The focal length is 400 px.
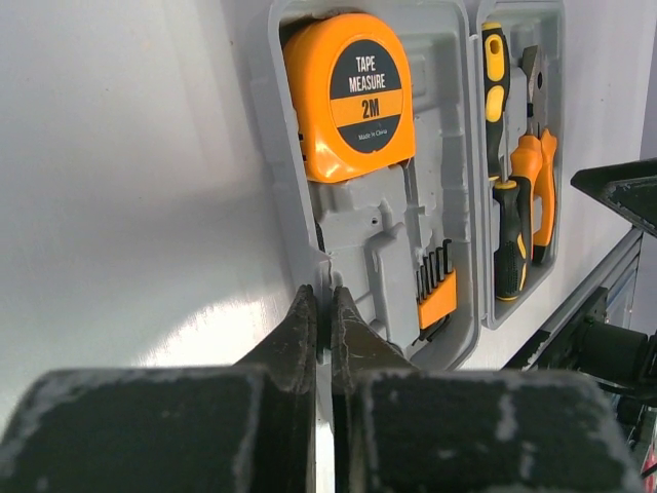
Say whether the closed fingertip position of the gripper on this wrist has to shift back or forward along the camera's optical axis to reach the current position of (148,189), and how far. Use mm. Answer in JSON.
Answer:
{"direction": "back", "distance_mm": 21}

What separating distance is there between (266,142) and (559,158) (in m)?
0.25

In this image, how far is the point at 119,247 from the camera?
0.410 ft

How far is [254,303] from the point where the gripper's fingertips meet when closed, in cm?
3.3

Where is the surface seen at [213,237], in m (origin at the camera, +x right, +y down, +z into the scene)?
(-0.043, -0.003, 0.146)

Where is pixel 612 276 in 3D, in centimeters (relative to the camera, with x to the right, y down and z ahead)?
(39.2, 4.1, 55.2)

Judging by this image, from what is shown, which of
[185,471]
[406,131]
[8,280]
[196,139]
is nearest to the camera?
[185,471]

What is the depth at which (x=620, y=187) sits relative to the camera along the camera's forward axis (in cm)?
26.0

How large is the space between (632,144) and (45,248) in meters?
0.66

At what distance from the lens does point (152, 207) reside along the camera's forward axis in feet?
0.43

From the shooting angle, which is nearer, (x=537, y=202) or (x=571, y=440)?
(x=571, y=440)

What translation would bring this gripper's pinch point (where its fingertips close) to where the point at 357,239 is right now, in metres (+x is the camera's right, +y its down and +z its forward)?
(0.014, -0.022, 0.032)

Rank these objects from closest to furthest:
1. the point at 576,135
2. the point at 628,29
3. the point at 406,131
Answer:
the point at 406,131
the point at 576,135
the point at 628,29

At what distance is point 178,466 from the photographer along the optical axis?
29 millimetres

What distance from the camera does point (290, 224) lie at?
0.15m

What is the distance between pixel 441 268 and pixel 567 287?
0.953 feet

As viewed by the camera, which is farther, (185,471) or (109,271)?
(109,271)

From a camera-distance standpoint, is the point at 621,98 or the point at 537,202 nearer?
the point at 537,202

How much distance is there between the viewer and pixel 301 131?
140 millimetres

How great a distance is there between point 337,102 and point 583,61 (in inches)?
13.68

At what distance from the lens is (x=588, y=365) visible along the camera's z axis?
0.44 meters

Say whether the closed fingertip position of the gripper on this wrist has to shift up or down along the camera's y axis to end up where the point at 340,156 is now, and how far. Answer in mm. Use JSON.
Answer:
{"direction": "up", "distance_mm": 52}

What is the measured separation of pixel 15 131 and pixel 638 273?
838mm

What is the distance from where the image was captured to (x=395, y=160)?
6.69 inches

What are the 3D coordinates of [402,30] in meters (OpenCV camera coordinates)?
(0.030, -0.093, 0.169)

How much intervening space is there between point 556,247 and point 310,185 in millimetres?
255

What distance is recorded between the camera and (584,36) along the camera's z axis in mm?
360
